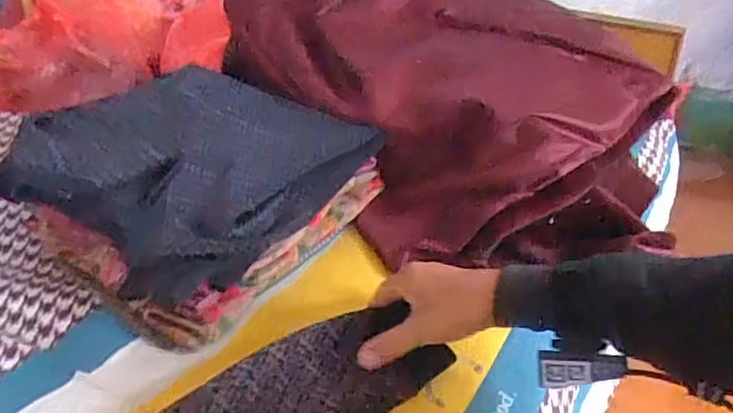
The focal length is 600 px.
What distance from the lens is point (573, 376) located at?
45.2 centimetres

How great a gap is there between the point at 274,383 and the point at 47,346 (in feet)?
0.850

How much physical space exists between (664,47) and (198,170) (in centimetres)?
68.7

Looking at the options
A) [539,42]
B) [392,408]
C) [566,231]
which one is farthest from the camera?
[539,42]

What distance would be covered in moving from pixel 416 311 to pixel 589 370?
0.483 feet

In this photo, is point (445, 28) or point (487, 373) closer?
point (487, 373)

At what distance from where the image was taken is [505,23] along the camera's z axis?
79.2 centimetres

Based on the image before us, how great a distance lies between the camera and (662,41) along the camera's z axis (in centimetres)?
85.5

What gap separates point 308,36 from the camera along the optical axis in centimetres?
82.8

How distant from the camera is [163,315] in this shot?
618 millimetres

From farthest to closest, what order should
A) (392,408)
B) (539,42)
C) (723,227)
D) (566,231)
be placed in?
(723,227), (539,42), (566,231), (392,408)

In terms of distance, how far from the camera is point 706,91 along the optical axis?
1633mm

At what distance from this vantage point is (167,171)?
0.704 meters

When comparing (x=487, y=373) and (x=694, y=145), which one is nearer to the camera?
(x=487, y=373)

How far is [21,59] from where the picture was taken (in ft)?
3.161

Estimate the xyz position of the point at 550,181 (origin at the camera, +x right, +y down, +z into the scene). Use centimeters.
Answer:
(20.6, -2.8, 64.6)

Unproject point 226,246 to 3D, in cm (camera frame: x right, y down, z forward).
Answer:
(-12.5, 3.6, 58.7)

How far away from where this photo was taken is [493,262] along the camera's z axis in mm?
668

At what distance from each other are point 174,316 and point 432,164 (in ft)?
1.018

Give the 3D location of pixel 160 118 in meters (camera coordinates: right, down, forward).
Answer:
(-0.238, -0.105, 0.754)

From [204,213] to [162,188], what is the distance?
0.319 feet

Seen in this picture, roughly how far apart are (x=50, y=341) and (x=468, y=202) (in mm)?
437

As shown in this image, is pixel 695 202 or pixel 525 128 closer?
pixel 525 128
